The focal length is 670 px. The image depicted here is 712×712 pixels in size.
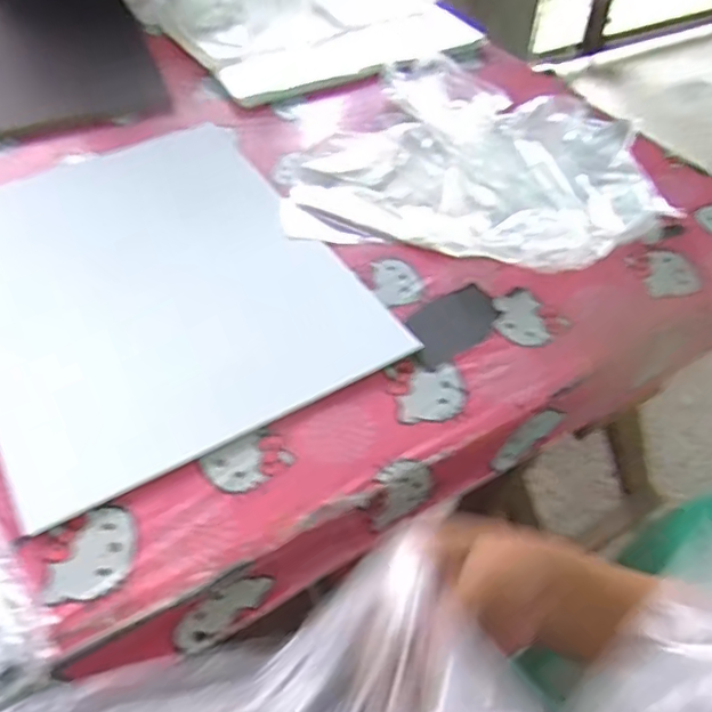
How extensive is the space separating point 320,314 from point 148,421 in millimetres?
219

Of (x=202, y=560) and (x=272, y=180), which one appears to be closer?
(x=202, y=560)

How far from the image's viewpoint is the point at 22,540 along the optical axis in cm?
52.3

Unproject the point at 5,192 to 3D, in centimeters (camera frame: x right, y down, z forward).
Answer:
(-44.4, -20.7, 84.4)

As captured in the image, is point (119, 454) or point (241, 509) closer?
point (241, 509)

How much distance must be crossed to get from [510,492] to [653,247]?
0.546m

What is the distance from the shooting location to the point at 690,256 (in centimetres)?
77.6

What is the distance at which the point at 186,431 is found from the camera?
2.381 ft

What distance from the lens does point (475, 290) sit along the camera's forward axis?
0.709 m

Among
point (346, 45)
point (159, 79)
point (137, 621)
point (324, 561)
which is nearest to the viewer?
point (137, 621)

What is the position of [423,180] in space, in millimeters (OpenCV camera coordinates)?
(85, -219, 831)

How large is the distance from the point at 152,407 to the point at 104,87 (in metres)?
0.497

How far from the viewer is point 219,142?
89.9 centimetres

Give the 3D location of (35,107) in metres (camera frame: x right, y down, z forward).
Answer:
(-0.437, -0.338, 0.908)

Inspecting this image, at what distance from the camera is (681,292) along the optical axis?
2.264 ft

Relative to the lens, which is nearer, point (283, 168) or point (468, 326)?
point (468, 326)

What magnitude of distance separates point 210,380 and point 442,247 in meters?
0.298

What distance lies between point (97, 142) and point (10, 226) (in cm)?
19.4

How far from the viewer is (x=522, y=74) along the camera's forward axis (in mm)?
1077

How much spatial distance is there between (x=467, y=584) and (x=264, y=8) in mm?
1013

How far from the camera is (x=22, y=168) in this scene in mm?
891

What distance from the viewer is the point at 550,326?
671 mm

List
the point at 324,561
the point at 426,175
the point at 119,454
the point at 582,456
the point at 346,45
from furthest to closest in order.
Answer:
the point at 582,456, the point at 346,45, the point at 426,175, the point at 119,454, the point at 324,561
